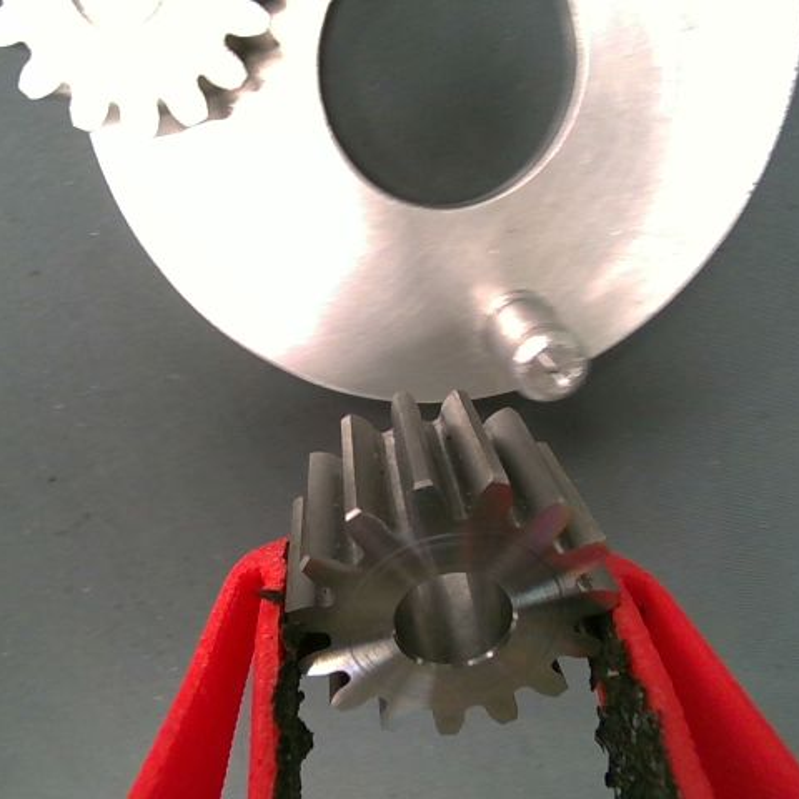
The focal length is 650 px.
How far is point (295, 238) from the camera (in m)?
0.136
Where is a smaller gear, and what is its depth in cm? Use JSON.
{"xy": [130, 57], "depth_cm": 9.6}
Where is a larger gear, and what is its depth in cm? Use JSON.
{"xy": [450, 550], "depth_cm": 7.7}
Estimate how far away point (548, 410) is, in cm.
16.5
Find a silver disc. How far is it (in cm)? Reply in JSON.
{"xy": [360, 290], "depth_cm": 14.2}
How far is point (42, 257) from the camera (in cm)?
13.9
